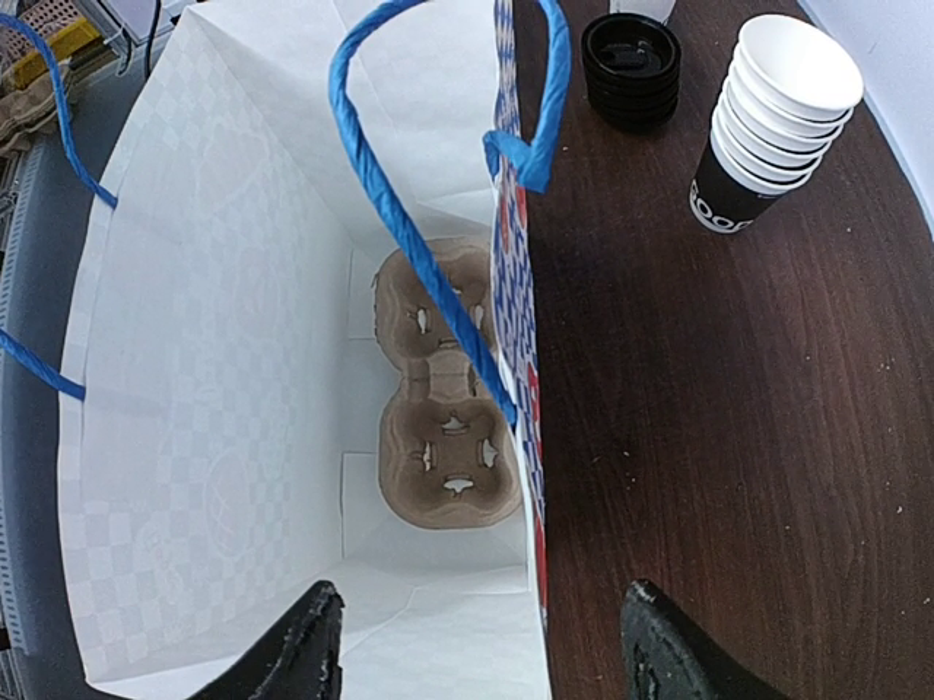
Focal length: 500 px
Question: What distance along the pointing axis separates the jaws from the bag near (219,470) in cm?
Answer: 10.4

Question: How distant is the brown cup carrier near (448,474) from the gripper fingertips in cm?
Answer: 29.4

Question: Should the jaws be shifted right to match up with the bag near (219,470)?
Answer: Nope

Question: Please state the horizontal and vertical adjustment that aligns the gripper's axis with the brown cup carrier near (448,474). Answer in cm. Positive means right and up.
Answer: -2.3, -15.8

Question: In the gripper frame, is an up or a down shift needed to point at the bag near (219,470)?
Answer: down

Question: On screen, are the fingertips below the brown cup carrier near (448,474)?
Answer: Yep

